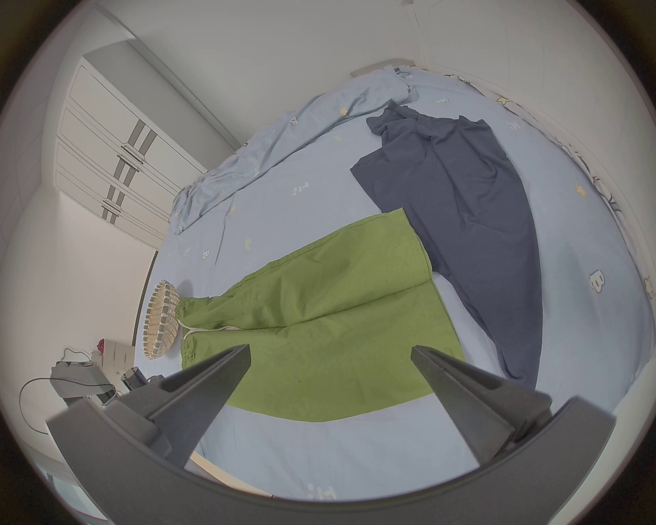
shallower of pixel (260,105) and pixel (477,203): pixel (477,203)
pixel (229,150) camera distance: 51 inches
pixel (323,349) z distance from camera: 9 inches
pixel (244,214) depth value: 21 inches
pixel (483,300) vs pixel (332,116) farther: pixel (332,116)
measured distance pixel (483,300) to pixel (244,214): 24 inches
